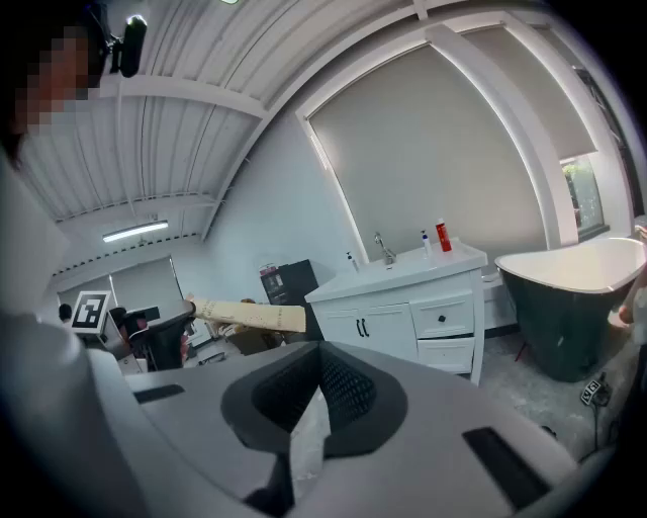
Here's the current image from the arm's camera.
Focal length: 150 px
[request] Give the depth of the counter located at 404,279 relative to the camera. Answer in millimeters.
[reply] 674 mm
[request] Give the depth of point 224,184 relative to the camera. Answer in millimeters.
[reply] 2018 mm
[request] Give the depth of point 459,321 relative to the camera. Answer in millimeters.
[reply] 547 mm
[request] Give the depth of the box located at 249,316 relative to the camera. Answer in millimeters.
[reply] 209 mm
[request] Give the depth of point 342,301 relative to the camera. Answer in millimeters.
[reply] 903 mm
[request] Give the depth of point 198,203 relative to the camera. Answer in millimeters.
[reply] 2069 mm
